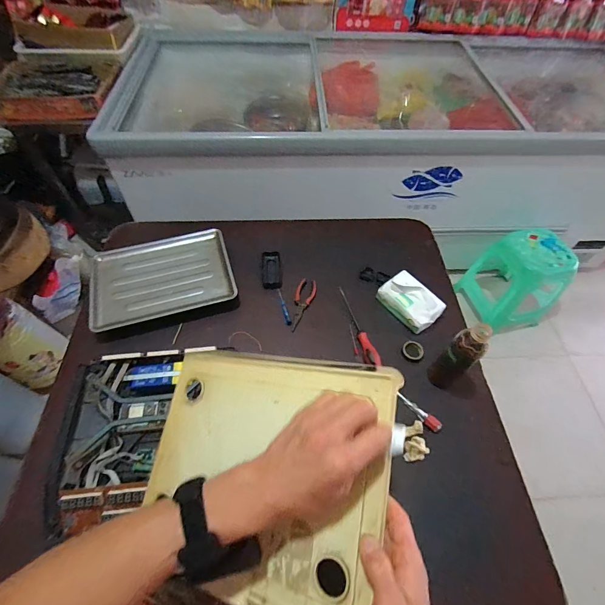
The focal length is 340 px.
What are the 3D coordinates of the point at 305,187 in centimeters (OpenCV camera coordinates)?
(1.4, -58.4, 173.0)

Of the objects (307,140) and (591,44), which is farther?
(591,44)

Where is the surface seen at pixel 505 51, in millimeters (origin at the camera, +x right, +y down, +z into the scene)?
(1091, -1349, 1836)

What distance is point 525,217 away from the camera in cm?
161.8

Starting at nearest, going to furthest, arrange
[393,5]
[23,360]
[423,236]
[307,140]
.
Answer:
1. [423,236]
2. [23,360]
3. [307,140]
4. [393,5]

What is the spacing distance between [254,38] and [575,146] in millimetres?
1652

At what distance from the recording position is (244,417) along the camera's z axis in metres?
0.43

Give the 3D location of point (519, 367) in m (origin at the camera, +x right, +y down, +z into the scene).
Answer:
(0.976, 0.294, 1.533)

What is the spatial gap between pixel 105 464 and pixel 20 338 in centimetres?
85.9

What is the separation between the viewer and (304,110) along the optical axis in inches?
74.76

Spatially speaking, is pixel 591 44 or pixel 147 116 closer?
pixel 147 116

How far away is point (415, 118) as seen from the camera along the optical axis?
1651mm

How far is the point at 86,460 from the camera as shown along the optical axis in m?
0.61

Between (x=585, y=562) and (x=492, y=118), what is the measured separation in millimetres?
2077

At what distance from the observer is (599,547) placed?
117.4 centimetres

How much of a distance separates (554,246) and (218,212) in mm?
1501

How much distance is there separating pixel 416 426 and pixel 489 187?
1.34 m

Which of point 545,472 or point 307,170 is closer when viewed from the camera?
point 545,472

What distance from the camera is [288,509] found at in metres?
0.31

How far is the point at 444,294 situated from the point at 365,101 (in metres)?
1.39

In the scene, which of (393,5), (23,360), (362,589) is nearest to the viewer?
(362,589)

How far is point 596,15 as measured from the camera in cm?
174.9

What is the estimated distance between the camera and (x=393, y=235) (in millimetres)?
1005
